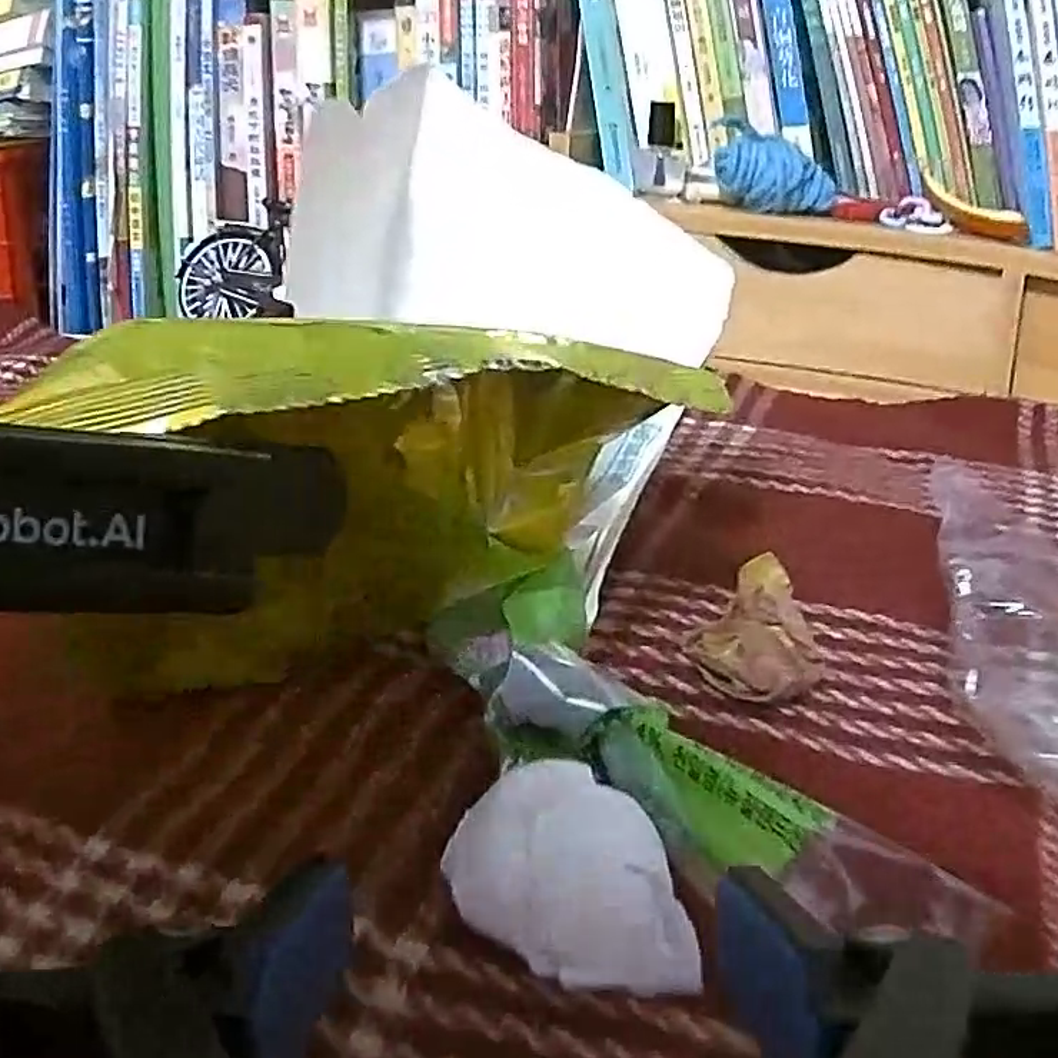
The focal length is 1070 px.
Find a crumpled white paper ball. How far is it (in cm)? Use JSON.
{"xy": [576, 884], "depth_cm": 18.0}
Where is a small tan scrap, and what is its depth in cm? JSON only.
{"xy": [755, 626], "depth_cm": 27.5}
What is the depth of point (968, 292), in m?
0.513
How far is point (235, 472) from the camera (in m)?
0.146
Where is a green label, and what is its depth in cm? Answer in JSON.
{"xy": [698, 798], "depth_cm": 20.2}
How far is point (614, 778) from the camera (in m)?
0.208
